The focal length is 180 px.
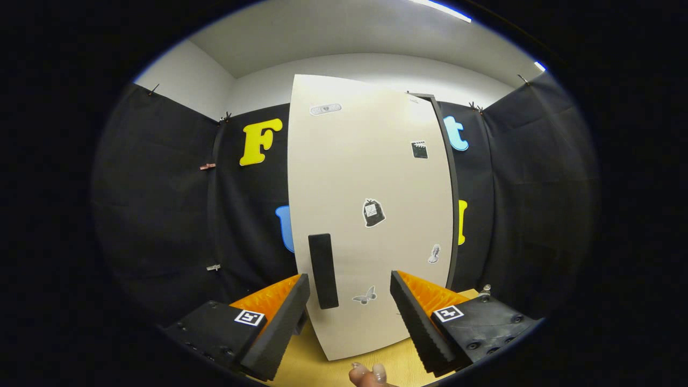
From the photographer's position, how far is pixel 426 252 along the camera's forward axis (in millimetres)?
343

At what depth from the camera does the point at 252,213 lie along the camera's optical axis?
93.0cm

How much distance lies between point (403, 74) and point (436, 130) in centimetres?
123.8

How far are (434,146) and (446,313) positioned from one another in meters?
0.410

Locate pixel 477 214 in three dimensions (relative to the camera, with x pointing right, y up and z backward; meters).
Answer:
(0.845, -0.102, -0.931)

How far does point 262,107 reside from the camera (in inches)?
43.75

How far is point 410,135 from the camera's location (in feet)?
1.151

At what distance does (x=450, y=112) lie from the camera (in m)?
0.972

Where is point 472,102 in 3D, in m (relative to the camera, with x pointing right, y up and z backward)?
(1.054, 0.952, -0.979)

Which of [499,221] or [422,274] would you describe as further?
[499,221]

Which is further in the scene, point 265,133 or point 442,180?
point 265,133

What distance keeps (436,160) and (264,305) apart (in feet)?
1.403

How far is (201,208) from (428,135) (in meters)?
1.286

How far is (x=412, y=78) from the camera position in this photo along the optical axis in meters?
1.052

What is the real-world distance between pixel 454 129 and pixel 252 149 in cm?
136.2

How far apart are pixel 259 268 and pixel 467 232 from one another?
132.6 cm

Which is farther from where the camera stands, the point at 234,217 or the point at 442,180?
the point at 234,217

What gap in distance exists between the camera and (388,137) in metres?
0.330

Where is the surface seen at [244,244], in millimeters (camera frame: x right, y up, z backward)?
(-629, -307, -905)

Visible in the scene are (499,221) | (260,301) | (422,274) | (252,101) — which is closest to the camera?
(260,301)

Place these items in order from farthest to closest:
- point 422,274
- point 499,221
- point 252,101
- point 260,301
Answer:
1. point 252,101
2. point 499,221
3. point 422,274
4. point 260,301

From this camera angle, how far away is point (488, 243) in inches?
35.83

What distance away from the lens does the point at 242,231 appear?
0.909 m
